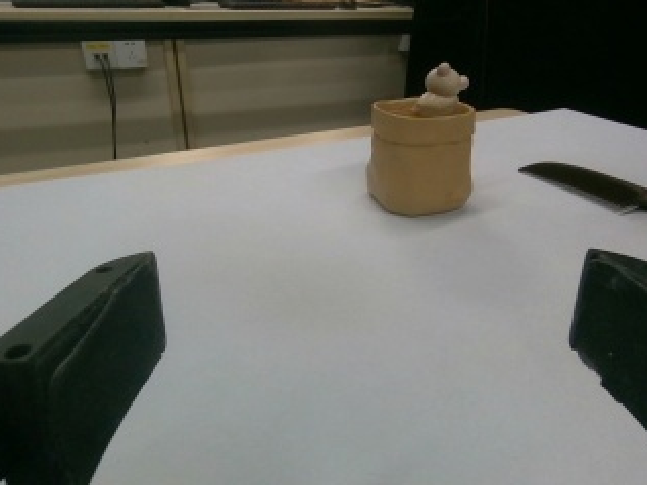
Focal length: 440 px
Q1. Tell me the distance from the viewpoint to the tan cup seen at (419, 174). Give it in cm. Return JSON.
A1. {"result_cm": 32.9}

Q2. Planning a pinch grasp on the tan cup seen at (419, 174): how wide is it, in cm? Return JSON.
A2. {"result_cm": 7.4}

